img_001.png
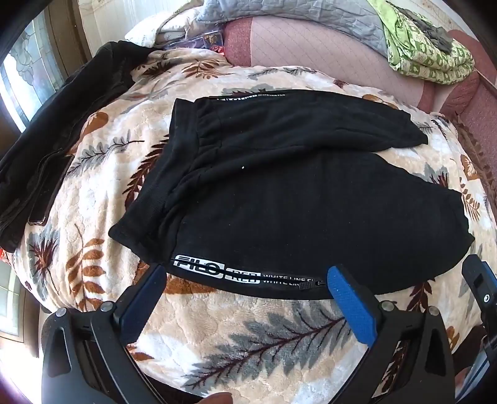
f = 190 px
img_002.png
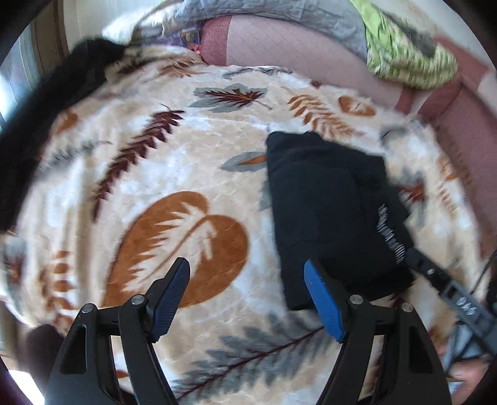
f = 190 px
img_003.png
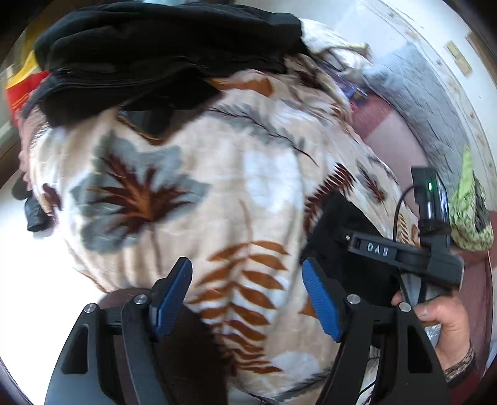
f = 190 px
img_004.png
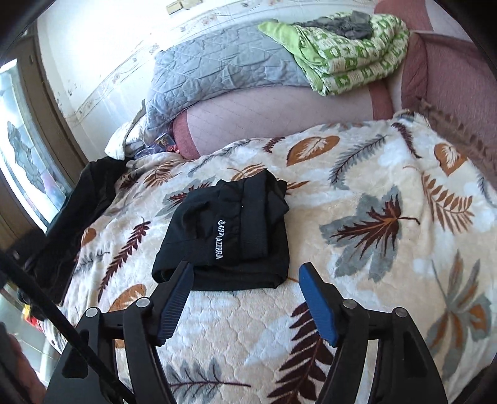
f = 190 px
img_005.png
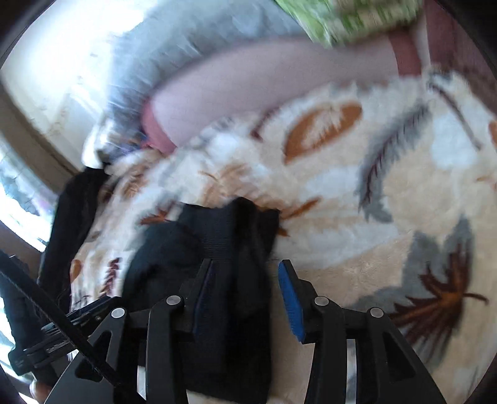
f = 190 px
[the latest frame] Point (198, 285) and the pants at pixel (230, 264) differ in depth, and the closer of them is point (198, 285).
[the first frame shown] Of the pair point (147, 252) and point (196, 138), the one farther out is point (196, 138).
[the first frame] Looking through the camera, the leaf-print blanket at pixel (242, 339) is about 13 centimetres away.
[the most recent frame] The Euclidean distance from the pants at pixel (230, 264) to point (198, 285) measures 6 centimetres.
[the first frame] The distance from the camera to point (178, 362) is 12 centimetres.
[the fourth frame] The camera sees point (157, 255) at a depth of 25 centimetres.
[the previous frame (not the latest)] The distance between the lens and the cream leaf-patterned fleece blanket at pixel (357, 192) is 27 centimetres.
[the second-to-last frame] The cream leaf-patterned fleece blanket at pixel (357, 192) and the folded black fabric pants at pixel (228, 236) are 21 centimetres apart.
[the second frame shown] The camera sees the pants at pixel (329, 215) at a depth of 16 centimetres.
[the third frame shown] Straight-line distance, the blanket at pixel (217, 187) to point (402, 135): 69 centimetres.
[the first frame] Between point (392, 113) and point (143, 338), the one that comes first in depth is point (143, 338).
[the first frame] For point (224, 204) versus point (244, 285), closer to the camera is point (244, 285).
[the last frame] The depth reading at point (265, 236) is 17 centimetres.
